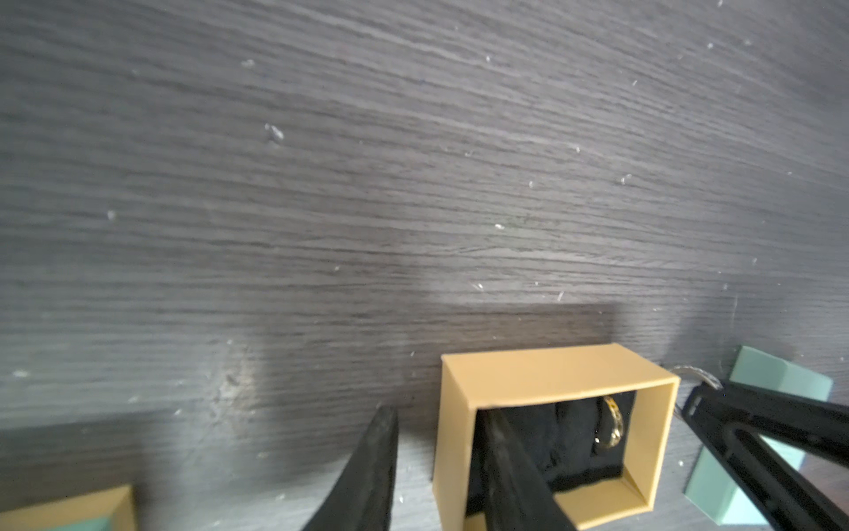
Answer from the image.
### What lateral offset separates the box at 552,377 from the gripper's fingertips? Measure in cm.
right: 3.6 cm

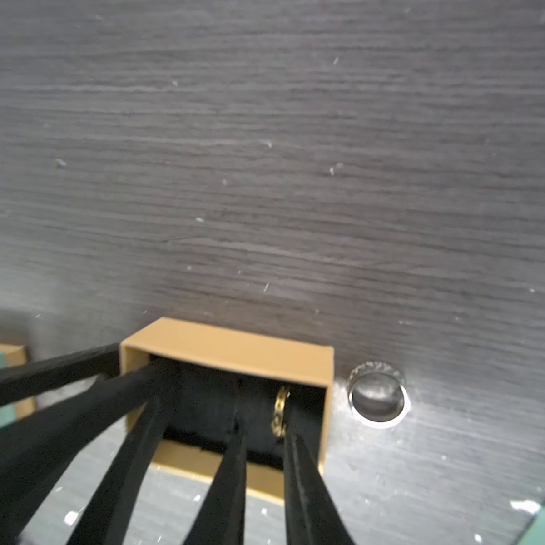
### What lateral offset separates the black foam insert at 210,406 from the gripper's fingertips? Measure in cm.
left: 2.7 cm

